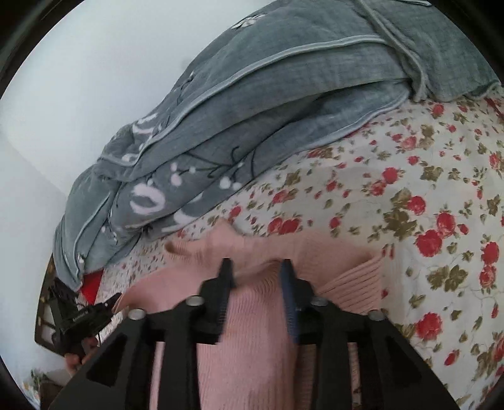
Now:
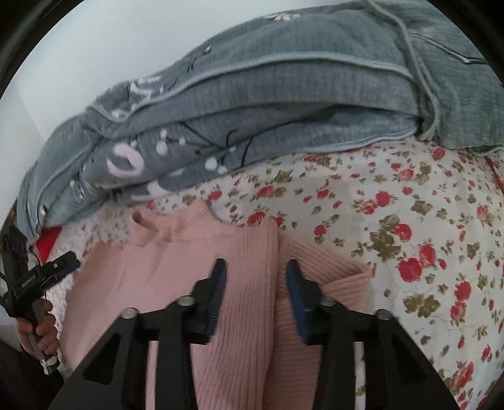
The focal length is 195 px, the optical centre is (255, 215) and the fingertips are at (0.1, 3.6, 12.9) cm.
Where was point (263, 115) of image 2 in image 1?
[256, 126]
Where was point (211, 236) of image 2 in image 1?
[236, 251]
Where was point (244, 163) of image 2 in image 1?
[254, 174]
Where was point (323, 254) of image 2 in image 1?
[336, 247]
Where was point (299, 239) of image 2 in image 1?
[316, 236]
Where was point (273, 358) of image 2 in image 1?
[300, 356]
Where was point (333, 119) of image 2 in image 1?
[324, 109]
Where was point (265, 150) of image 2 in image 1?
[270, 158]
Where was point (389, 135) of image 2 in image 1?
[383, 107]
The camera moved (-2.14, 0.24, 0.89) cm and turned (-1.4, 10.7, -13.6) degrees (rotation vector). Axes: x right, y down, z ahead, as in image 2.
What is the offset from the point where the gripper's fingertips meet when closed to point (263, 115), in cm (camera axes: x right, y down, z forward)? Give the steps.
In image 1: (256, 126)
Lens distortion: too large to triangulate
Estimated depth ~ 21.1 cm
Right of the camera ~ 0.9 cm
Down from the camera ~ -11.9 cm
Offset = (right, down, depth) - fingertips = (0.9, -11.9, 21.1) - (0.1, 3.6, 12.9) = (0.8, -15.5, 8.2) cm
Between the fingers? no
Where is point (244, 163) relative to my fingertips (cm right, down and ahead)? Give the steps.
In image 1: (254, 174)
Lens distortion: small
Without the rotation = (254, 174) rotated by (1.4, -10.7, 13.6) degrees = (228, 165)
Parallax in x = 228 - 244 = -16 px
Pixels from centre = 228 - 255 = -27 px
Depth = (focal length * move right - pixels from centre * move ahead) / parallax = (195 * (-2.14) - (-27) * 0.89) / (-16) = (-417.3 - (-24.03)) / (-16) = -393.27 / (-16) = 24.6 cm
Right of the camera ~ -1.3 cm
Down from the camera ~ -6.7 cm
Offset = (right, down, depth) - fingertips = (-1.3, -6.7, 24.6) - (0.1, 3.6, 12.9) = (-1.4, -10.3, 11.7) cm
Between the fingers? no
